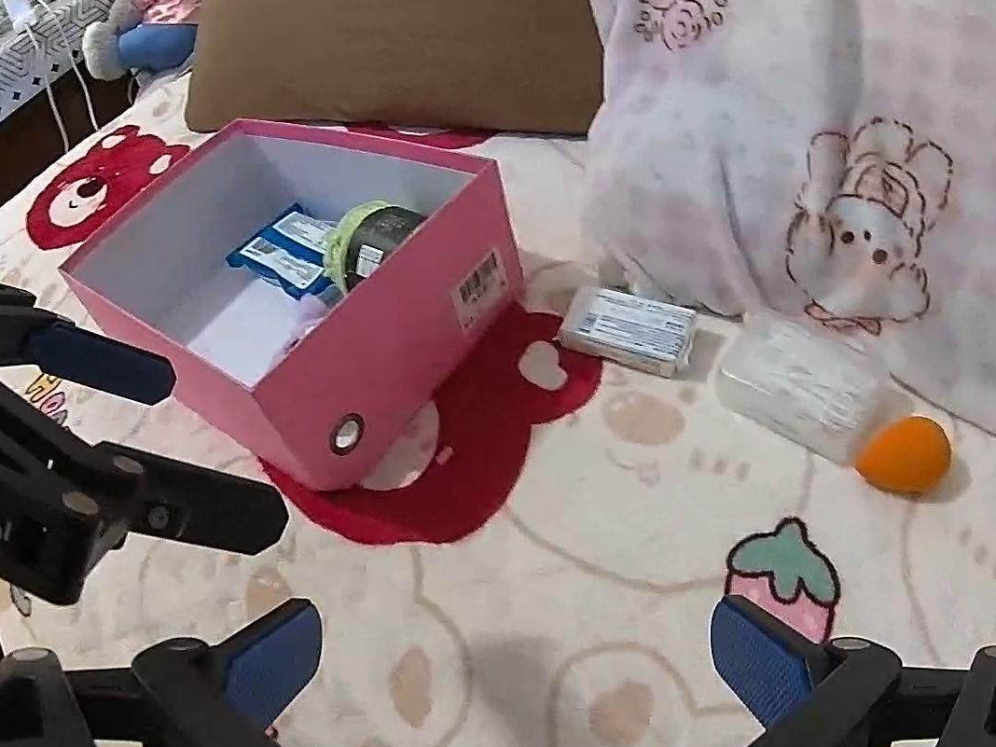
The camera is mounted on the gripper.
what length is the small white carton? Best guess, 8.2 cm.
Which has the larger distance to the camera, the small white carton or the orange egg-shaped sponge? The small white carton is further away.
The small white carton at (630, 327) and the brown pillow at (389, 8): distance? Approximately 38.9 cm.
